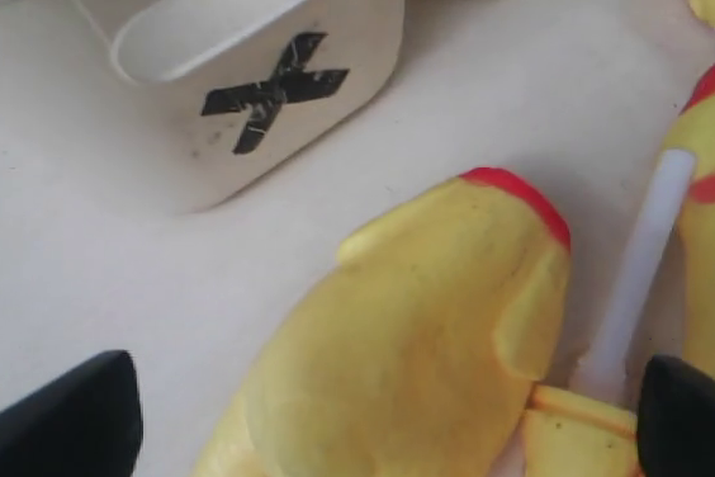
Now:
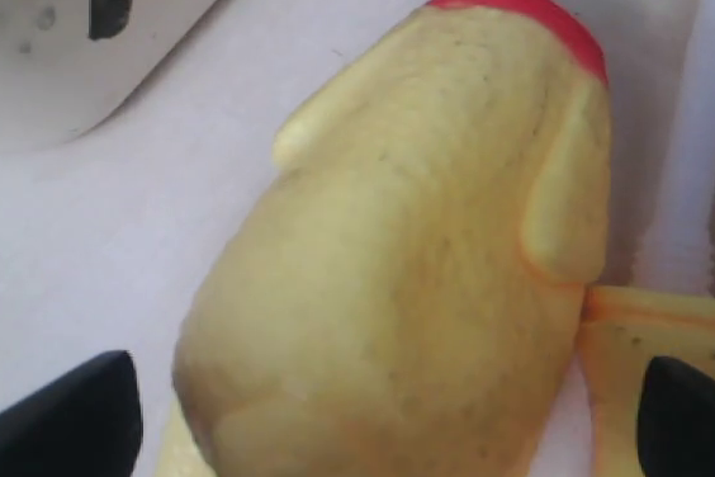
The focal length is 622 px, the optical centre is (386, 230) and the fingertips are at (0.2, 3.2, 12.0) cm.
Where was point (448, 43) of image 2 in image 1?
[468, 205]
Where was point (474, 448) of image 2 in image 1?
[437, 468]
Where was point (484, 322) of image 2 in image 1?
[457, 387]
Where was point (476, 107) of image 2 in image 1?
[478, 249]
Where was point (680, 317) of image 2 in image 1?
[591, 415]
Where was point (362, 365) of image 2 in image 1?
[375, 390]
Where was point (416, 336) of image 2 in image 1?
[411, 383]
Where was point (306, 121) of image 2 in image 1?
[365, 235]
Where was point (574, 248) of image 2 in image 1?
[528, 354]
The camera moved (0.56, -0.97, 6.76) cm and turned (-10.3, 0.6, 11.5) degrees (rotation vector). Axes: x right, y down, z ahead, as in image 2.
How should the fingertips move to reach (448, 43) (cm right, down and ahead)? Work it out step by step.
Match in image 1: (468, 205)
Lens distortion: small
With the camera's turn undone = (468, 205) rotated by (10.3, -0.6, -11.5) degrees = (445, 76)
Disparity in y = 76 − 43 = 33 px
Pixels from centre = 76 − 230 = -154 px
Depth = (focal length × move down − pixels from centre × move ahead) / disparity = (622 × (-0.97) − (-154) × 6.76) / 33 = (-603.34 − (-1041.04)) / 33 = 437.7 / 33 = 13.3 cm
Right of the camera = (x − centre x) × depth / focal length = (448 − 386) × 13.3 / 622 = 1.3 cm
Down from the camera = (y − centre y) × depth / focal length = (43 − 230) × 13.3 / 622 = -4.0 cm
Offset = (right, down, depth) − fingertips = (1.3, -4.0, 13.3) − (0.2, 3.2, 12.0) = (1.1, -7.2, 1.3) cm
Between the fingers? no
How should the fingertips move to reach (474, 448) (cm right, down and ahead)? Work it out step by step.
Match in image 1: (437, 468)
Lens distortion: small
With the camera's turn undone = (437, 468) rotated by (10.3, -0.6, -11.5) degrees = (461, 334)
Disparity in y = 334 − 448 = -114 px
Pixels from centre = 334 − 230 = 104 px
Depth = (focal length × move down − pixels from centre × move ahead) / disparity = (622 × (-0.97) − 104 × 6.76) / (-114) = (-603.34 − 703.04) / (-114) = -1306.38 / (-114) = 11.5 cm
Right of the camera = (x − centre x) × depth / focal length = (474 − 386) × 11.5 / 622 = 1.6 cm
Down from the camera = (y − centre y) × depth / focal length = (448 − 230) × 11.5 / 622 = 4.0 cm
Offset = (right, down, depth) − fingertips = (1.6, 4.0, 11.5) − (0.2, 3.2, 12.0) = (1.4, 0.8, -0.5) cm
Between the fingers? yes
